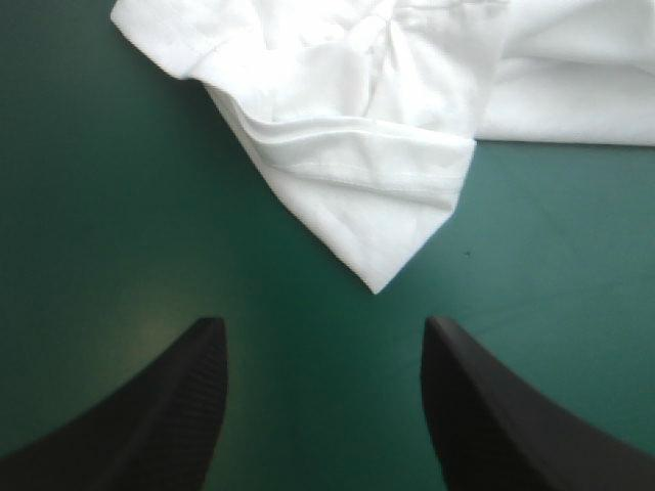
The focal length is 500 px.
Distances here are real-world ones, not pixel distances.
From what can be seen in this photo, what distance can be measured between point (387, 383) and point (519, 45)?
145mm

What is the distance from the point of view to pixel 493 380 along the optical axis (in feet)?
0.288

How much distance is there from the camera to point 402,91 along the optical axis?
20.1cm

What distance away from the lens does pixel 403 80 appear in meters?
0.201

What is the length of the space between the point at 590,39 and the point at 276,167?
0.412 ft

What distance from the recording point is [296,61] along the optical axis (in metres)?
0.208

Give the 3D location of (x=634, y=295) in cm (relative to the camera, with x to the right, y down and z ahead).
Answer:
(12.6, 3.0, 20.8)

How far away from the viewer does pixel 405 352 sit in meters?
0.213

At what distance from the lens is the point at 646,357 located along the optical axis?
0.681 feet

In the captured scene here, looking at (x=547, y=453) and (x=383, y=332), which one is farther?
(x=383, y=332)

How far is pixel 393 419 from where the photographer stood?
213mm

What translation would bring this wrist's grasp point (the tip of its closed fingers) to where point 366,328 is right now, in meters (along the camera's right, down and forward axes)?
(0.017, 0.014, 0.093)

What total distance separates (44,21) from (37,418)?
17.2 cm

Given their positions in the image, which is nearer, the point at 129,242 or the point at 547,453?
the point at 547,453

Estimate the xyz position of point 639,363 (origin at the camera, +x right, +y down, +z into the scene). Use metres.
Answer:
(0.128, 0.058, 0.208)

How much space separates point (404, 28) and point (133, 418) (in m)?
0.177

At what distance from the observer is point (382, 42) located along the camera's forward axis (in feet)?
0.672

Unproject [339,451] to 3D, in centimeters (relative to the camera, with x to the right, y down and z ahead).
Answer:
(0.7, 9.8, 21.5)

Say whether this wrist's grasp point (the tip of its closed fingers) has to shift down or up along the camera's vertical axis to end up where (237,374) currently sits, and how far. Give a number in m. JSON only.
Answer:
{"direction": "down", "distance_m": 0.035}

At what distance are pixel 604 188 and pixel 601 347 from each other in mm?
65

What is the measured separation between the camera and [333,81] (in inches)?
8.08

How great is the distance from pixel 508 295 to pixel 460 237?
0.031 m

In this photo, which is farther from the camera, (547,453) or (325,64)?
(325,64)

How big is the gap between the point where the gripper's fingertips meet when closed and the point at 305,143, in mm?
97

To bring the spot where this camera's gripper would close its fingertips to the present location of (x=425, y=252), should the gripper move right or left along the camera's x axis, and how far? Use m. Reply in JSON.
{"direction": "right", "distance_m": 0.041}
